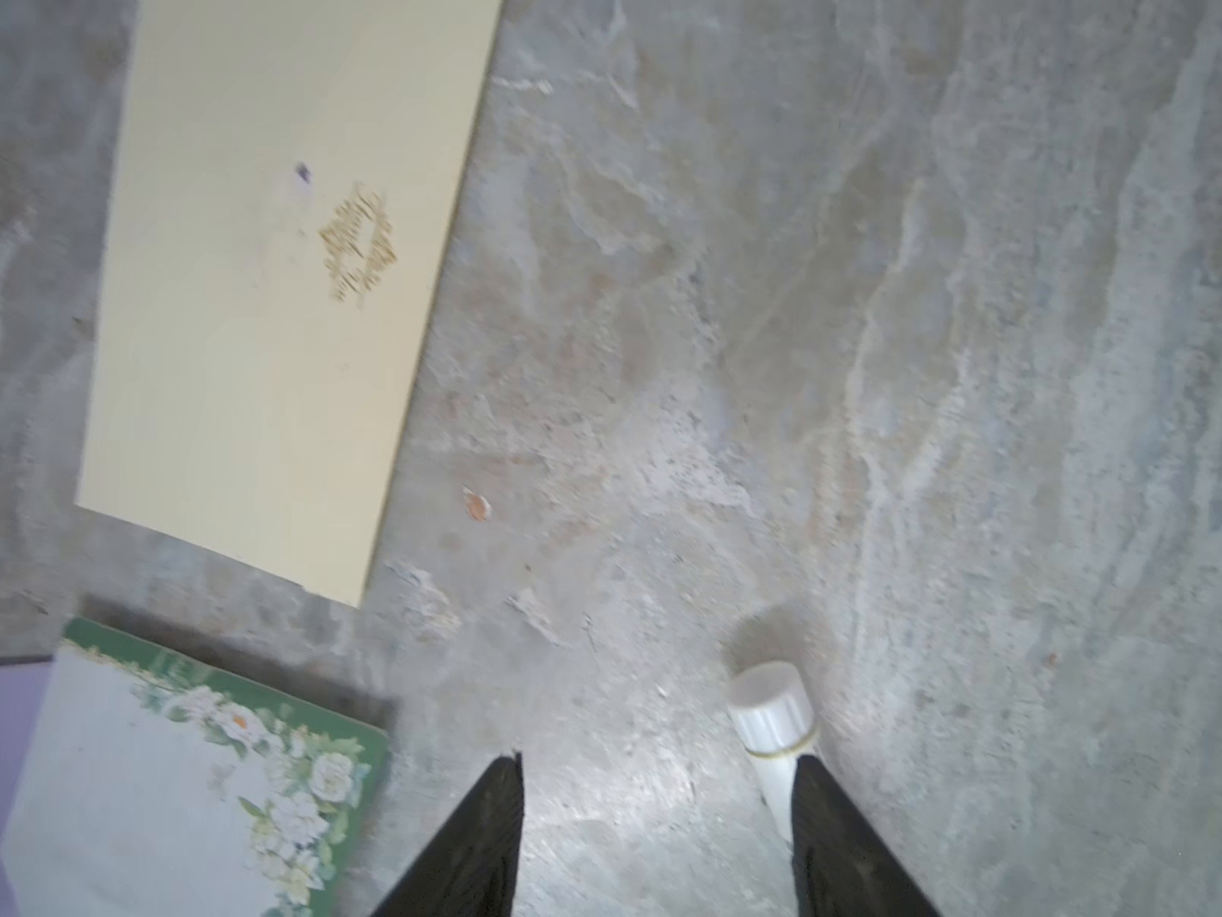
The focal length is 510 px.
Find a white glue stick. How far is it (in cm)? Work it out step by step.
Position in the image: (774, 720)
Edges: (751, 762), (817, 737)
Size in pixels = √((817 − 751)² + (762 − 737)²) = 71 px
Real size ≈ 2.2 cm
Depth = focal length × real size ÷ size in pixels = 510 × 2.2 ÷ 71 = 15.8 cm
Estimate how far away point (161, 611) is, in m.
0.192
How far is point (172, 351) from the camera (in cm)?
18.0
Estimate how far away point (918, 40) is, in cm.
15.5
